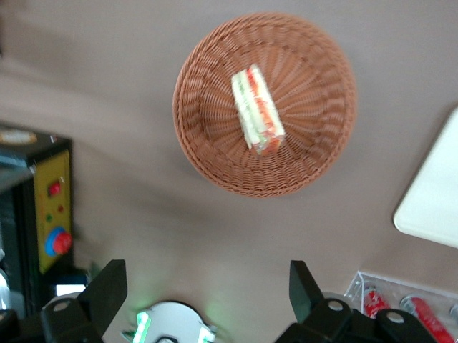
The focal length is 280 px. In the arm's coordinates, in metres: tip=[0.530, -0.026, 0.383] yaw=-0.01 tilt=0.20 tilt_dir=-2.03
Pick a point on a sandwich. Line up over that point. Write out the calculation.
Sandwich: at (257, 108)
Where the gripper would land: (240, 137)
Gap right in the picture ≈ 0.029 m
Gap up in the picture ≈ 0.058 m
Picture right, in the arm's axes = (cos(yaw), sin(yaw)) = (cos(-0.01), sin(-0.01)) = (1.000, -0.010)
Picture up, in the arm's axes = (-sin(yaw), cos(yaw)) = (0.010, 1.000)
Move = gap right · picture right + gap up · picture up = 0.029 · (1.000, -0.010) + 0.058 · (0.010, 1.000) = (0.030, 0.058) m
New position = tip + move = (0.530, -0.026) + (0.030, 0.058) = (0.560, 0.032) m
Distance to move = √(0.030² + 0.058²) = 0.065 m
Lined up before moving (within 0.02 m)? 0.065 ≥ 0.02, so no
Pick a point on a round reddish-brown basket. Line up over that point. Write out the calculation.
Round reddish-brown basket: at (208, 150)
Where the gripper would land: (240, 137)
Gap right in the picture ≈ -0.058 m
Gap up in the picture ≈ -0.025 m
Picture right, in the arm's axes = (cos(yaw), sin(yaw)) = (cos(-0.01), sin(-0.01)) = (1.000, -0.010)
Picture up, in the arm's axes = (-sin(yaw), cos(yaw)) = (0.010, 1.000)
Move = gap right · picture right + gap up · picture up = -0.058 · (1.000, -0.010) + (-0.025) · (0.010, 1.000) = (-0.058, -0.024) m
New position = tip + move = (0.530, -0.026) + (-0.058, -0.024) = (0.472, -0.050) m
Distance to move = √((-0.058)² + (-0.024)²) = 0.063 m
Lined up before moving (within 0.02 m)? 0.063 ≥ 0.02, so no
